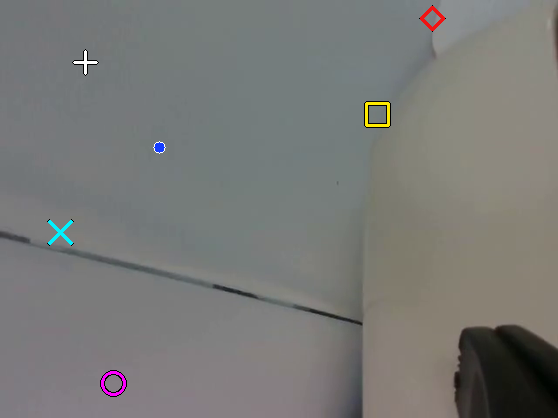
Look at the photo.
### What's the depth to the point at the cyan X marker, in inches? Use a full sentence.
From the lens, the point at the cyan X marker is about 11.4 inches away.

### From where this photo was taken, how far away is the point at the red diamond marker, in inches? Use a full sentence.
Measured from the camera, the point at the red diamond marker is 21.5 inches away.

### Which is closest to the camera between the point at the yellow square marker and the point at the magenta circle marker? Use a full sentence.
Of the point at the yellow square marker and the point at the magenta circle marker, nearest the camera position is the point at the magenta circle marker.

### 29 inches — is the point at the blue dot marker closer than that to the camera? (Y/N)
Y

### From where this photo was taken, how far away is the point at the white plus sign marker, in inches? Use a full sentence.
In camera coordinates, the point at the white plus sign marker has a depth of 11.2 inches.

